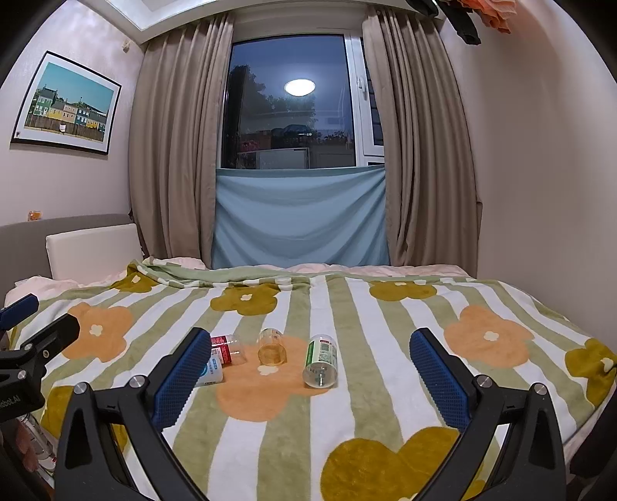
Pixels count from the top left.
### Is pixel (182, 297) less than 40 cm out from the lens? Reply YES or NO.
NO

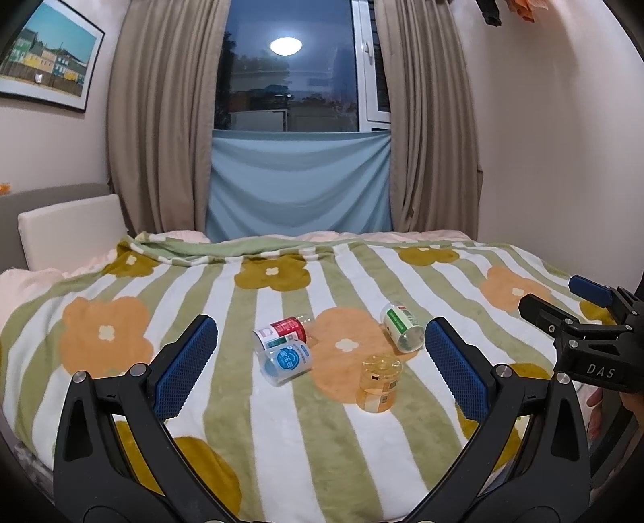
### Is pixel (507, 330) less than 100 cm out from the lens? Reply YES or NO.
YES

